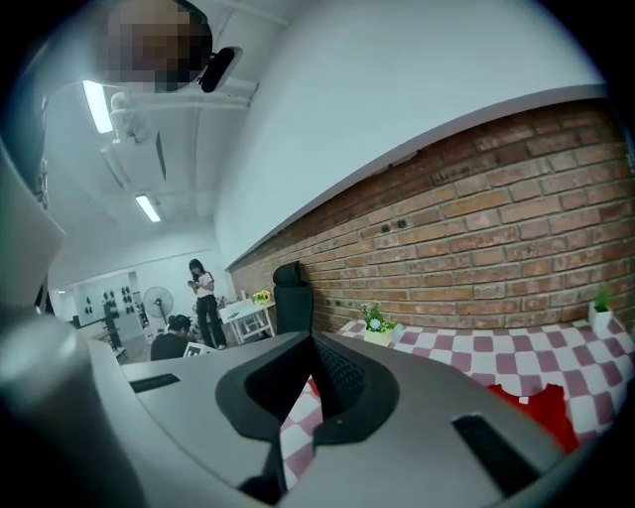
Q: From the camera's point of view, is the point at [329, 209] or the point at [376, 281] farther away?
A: point at [329, 209]
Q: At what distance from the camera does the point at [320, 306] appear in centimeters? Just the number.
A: 101.6
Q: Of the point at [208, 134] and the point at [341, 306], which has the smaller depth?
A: point at [341, 306]
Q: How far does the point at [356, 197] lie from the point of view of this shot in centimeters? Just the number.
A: 64.6
